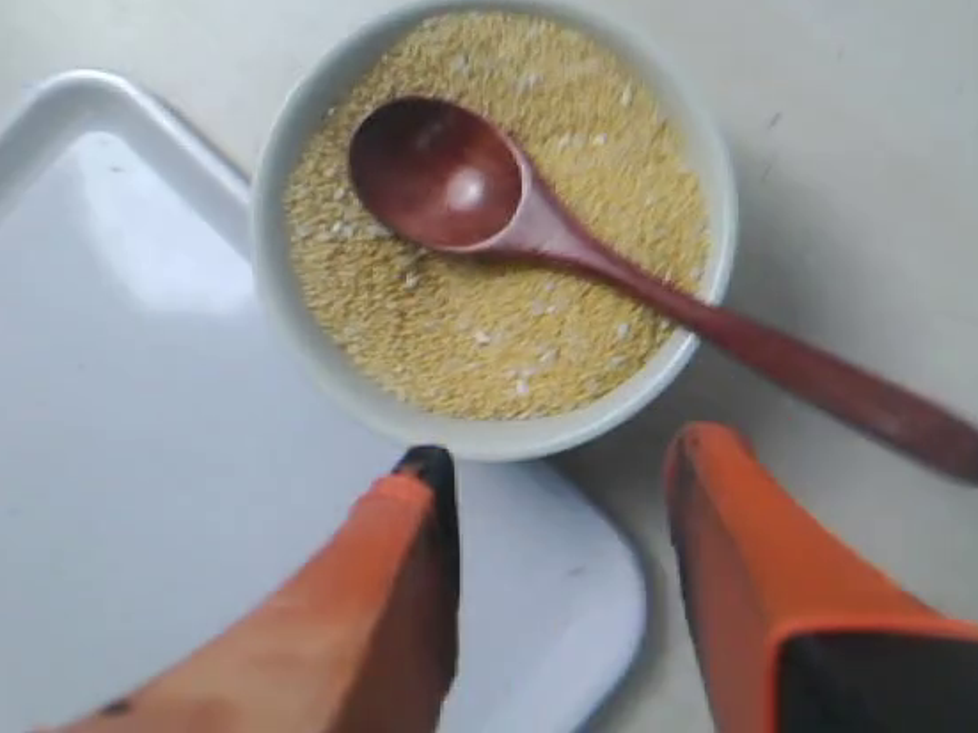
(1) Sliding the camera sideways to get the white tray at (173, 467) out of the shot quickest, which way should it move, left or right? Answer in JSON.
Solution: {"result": "right"}
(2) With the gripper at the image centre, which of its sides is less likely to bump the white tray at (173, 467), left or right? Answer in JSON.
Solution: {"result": "right"}
